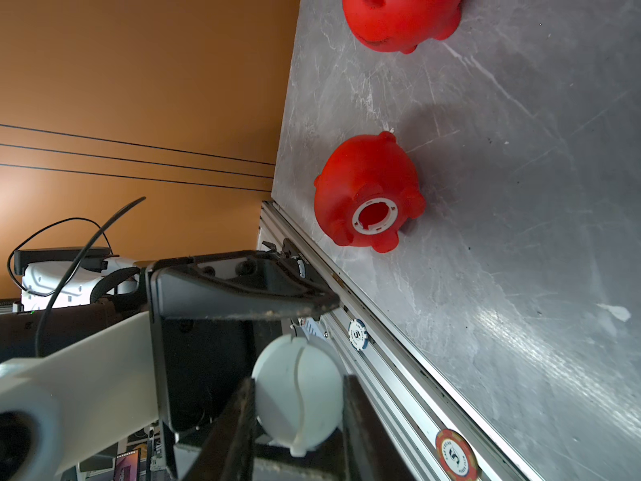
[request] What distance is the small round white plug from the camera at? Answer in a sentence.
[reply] The small round white plug lies at roughly 3.7 inches from the camera.
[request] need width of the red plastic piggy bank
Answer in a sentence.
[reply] The estimated width of the red plastic piggy bank is 3.9 inches.
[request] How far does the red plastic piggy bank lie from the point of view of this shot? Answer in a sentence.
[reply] From where the picture was taken, the red plastic piggy bank is about 9.8 inches away.
